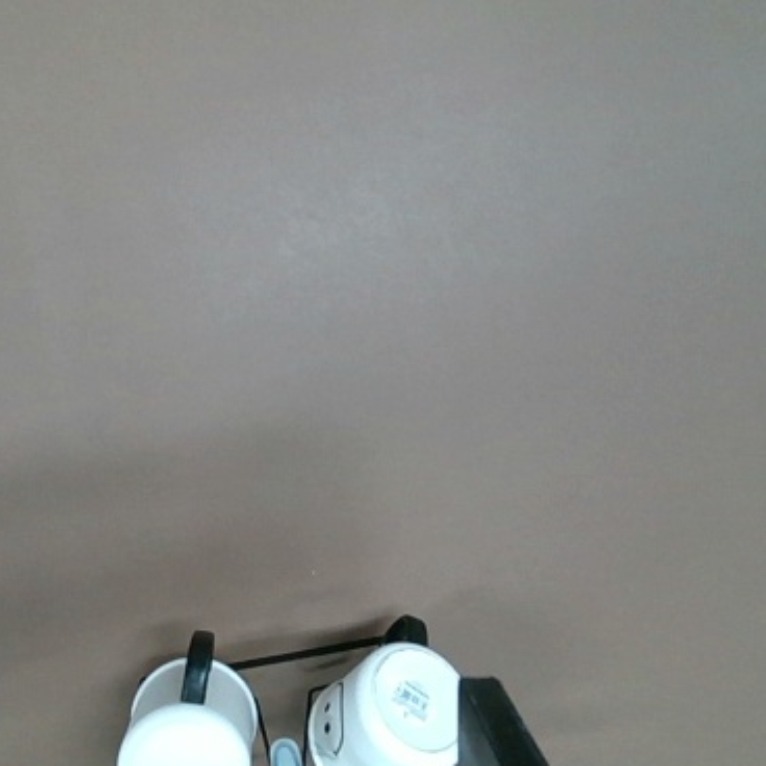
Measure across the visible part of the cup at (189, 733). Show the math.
Real size ≈ 8.1 cm
Edges: (132, 717), (251, 750)
Size in the image = √((251 − 132)² + (750 − 717)²) = 123 px
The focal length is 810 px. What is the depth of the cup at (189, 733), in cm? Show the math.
Distance = focal length × real size ÷ size in the image = 810 × 8.1 ÷ 123 = 53.3 cm
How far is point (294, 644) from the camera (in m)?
0.663
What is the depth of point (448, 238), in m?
0.627
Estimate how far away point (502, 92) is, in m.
0.615
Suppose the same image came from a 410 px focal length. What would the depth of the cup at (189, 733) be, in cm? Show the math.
Distance = focal length × real size ÷ size in the image = 410 × 8.1 ÷ 123 = 27.0 cm
